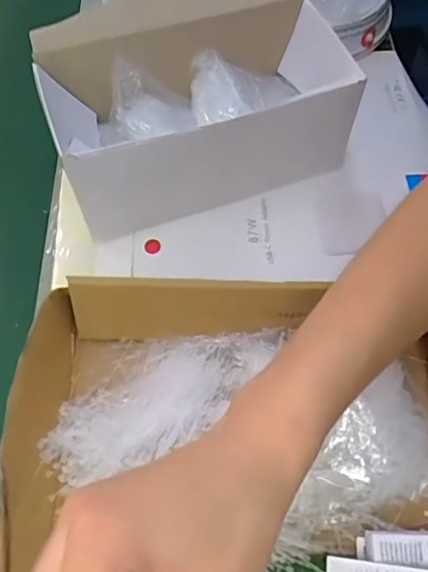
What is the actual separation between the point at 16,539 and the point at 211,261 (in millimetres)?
242

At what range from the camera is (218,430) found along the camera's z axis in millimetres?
246

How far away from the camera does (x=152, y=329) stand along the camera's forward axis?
0.379 m

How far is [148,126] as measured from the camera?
16.28 inches

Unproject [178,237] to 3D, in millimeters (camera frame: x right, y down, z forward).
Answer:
(-30, -41, 440)

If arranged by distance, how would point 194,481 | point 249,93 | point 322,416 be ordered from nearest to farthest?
point 194,481 < point 322,416 < point 249,93

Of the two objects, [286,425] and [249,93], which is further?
[249,93]

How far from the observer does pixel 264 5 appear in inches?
15.78

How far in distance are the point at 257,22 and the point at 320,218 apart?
6.59 inches

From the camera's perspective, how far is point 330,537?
1.089 ft

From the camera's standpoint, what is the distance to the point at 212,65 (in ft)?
1.395

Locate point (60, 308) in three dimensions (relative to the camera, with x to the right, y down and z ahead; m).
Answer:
(-0.107, 0.015, 0.362)

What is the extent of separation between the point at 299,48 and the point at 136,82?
144 millimetres

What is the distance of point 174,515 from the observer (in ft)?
0.679

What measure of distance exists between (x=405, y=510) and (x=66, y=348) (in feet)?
0.827

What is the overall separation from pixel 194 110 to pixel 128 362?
21.4 cm

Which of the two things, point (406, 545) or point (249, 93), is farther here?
point (249, 93)

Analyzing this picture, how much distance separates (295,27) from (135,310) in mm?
271

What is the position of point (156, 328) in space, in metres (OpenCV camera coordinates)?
(-0.042, 0.031, 0.379)

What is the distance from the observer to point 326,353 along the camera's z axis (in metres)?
0.256

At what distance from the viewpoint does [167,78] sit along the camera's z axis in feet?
1.428

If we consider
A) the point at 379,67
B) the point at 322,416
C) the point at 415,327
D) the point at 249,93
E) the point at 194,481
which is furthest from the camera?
the point at 379,67

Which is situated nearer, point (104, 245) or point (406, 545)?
point (406, 545)
